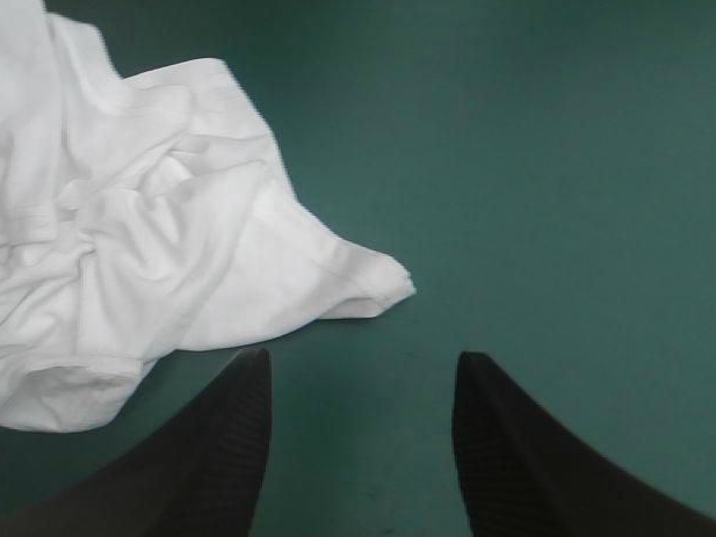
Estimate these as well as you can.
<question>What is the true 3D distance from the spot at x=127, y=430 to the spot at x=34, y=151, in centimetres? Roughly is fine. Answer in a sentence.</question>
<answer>distance from the spot at x=127, y=430 to the spot at x=34, y=151 is roughly 19cm</answer>
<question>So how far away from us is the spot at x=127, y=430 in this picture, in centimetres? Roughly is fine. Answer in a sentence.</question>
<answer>Measured from the camera, the spot at x=127, y=430 is 35cm away.</answer>
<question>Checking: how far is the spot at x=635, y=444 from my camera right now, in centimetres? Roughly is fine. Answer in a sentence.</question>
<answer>The spot at x=635, y=444 has a depth from the camera of 37cm.</answer>
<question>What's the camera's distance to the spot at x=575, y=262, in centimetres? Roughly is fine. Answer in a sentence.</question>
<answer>The spot at x=575, y=262 appears at a camera distance of 39cm.</answer>
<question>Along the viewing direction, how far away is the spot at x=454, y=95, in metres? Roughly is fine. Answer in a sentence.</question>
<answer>The spot at x=454, y=95 is at a depth of 0.40m.</answer>
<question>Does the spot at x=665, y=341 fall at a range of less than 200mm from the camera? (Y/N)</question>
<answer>N.</answer>
